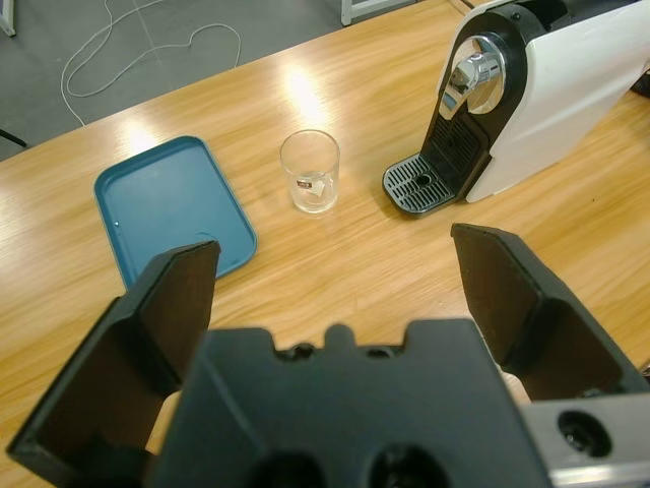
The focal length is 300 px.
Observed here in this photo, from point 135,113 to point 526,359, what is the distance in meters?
0.61

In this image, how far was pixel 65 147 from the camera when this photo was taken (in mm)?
466

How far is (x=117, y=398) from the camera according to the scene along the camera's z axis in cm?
7.0

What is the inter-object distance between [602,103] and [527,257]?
38.5 centimetres

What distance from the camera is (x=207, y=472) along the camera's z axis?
0.04 meters

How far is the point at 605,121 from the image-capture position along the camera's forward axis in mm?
470

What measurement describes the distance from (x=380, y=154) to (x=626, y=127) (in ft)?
1.31

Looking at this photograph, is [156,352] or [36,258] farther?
[36,258]

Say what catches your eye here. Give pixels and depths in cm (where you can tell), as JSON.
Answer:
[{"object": "clear glass", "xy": [310, 171]}, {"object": "worktop", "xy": [335, 255], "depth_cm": 39.7}, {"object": "bare teal tray", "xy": [168, 208], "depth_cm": 42.4}, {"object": "white machine", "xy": [548, 82], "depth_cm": 24.9}]

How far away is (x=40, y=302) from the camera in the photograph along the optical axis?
0.38m

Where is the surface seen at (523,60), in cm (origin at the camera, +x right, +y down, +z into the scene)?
(15.4, -16.2, 23.8)

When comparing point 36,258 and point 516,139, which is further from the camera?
point 36,258

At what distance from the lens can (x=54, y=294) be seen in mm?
383

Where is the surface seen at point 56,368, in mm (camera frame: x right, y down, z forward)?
(-326, 124, 349)

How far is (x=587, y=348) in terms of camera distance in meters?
0.06

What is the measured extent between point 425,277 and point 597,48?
0.27 metres

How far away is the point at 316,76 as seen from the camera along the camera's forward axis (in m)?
0.52
